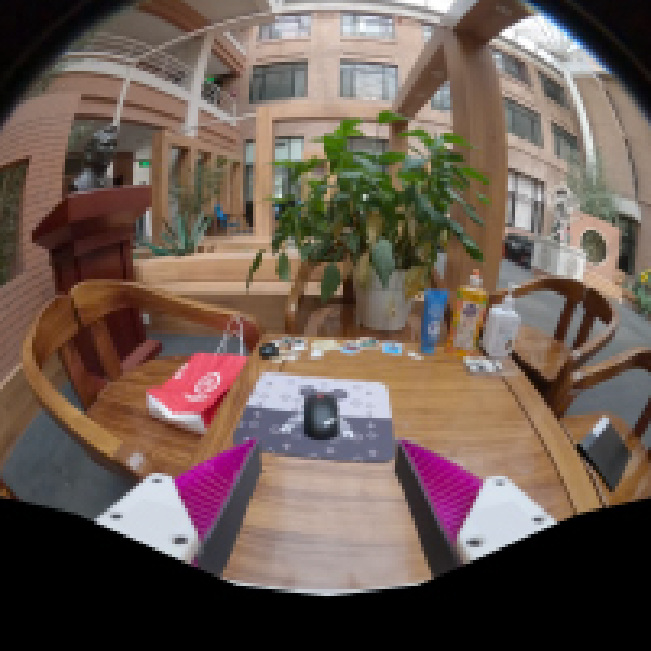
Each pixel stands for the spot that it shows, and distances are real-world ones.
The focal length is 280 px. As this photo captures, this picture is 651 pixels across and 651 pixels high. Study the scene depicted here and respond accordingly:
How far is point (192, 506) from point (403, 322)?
114.9 centimetres

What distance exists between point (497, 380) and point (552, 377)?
57.6 centimetres

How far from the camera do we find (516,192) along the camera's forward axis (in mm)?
6264

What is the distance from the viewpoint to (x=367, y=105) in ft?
12.050

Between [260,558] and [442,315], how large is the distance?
0.623 m

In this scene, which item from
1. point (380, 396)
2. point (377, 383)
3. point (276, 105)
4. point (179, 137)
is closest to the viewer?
point (380, 396)

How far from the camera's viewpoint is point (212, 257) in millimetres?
2233

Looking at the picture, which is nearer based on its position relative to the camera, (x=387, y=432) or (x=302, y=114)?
(x=387, y=432)

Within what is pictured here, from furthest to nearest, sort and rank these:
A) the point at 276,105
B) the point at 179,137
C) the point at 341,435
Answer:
1. the point at 179,137
2. the point at 276,105
3. the point at 341,435

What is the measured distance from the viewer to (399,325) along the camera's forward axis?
1.159m

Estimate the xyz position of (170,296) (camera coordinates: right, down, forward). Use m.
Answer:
(-0.540, -0.107, 0.879)

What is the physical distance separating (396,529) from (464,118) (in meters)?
2.056

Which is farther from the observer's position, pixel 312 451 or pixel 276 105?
pixel 276 105

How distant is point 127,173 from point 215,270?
5.868 m

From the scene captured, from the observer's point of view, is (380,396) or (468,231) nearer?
(380,396)

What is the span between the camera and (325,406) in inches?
17.65

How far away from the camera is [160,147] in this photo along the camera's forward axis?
12.253 ft

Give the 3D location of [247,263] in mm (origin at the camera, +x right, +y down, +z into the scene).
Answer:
(-609, -488, 2137)

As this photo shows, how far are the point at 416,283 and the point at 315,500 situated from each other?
2.880ft

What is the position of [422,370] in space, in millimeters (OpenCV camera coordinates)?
(218, 100, 606)

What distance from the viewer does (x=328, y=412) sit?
0.435 m

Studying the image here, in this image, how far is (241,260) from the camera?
84.00 inches

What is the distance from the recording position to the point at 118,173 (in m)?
4.528
